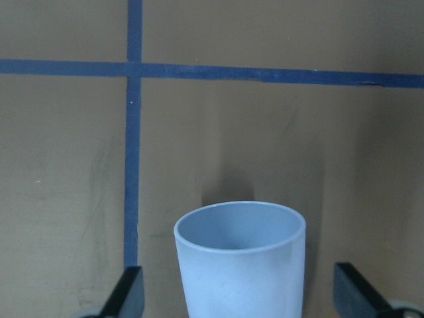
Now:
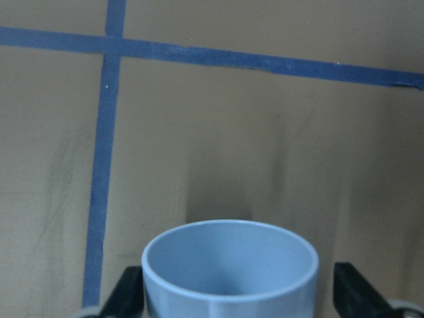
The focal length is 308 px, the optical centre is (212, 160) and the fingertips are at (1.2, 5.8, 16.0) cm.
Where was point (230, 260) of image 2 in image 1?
[238, 232]
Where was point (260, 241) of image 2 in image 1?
[261, 216]
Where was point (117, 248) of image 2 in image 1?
[149, 230]
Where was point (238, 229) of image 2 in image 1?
[243, 208]
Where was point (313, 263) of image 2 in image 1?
[301, 226]
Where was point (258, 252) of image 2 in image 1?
[261, 225]
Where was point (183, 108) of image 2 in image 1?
[194, 116]
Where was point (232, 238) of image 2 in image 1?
[239, 215]
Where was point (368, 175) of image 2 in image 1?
[345, 159]
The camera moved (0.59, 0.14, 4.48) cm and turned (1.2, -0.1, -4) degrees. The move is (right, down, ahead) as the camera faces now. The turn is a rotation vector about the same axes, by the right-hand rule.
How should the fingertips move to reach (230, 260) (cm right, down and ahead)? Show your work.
In image 1: (238, 232)
Lens distortion: small
With the camera's turn undone = (238, 232) rotated by (-1.2, 0.1, 4) degrees = (233, 241)
Disparity in y = 241 - 260 = -19 px
Pixels from centre = 241 - 160 = 81 px
Depth = (focal length * move down - pixels from centre * move ahead) / disparity = (308 * 0.14 - 81 * 4.48) / (-19) = (43.12 - 362.88) / (-19) = -319.76 / (-19) = 16.8 cm
Right of the camera = (x - centre x) * depth / focal length = (230 - 212) * 16.8 / 308 = 1.0 cm
Down from the camera = (y - centre y) * depth / focal length = (260 - 160) * 16.8 / 308 = 5.5 cm
Offset = (right, down, depth) - fingertips = (1.0, 5.5, 16.8) - (1.2, 5.8, 16.0) = (-0.2, -0.3, 0.8) cm
Between the fingers? maybe
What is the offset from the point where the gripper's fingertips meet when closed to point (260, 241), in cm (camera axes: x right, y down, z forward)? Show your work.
In image 1: (261, 216)
Lens distortion: small
With the camera's turn undone = (261, 216) rotated by (-1.2, 0.1, 4) degrees = (257, 226)
Disparity in y = 226 - 241 = -15 px
Pixels from centre = 226 - 160 = 66 px
Depth = (focal length * move down - pixels from centre * move ahead) / disparity = (308 * 0.14 - 66 * 4.48) / (-15) = (43.12 - 295.68) / (-15) = -252.56 / (-15) = 16.8 cm
Right of the camera = (x - centre x) * depth / focal length = (260 - 212) * 16.8 / 308 = 2.6 cm
Down from the camera = (y - centre y) * depth / focal length = (241 - 160) * 16.8 / 308 = 4.4 cm
Offset = (right, down, depth) - fingertips = (2.6, 4.4, 16.8) - (1.2, 5.8, 16.0) = (1.4, -1.4, 0.8) cm
Between the fingers? maybe
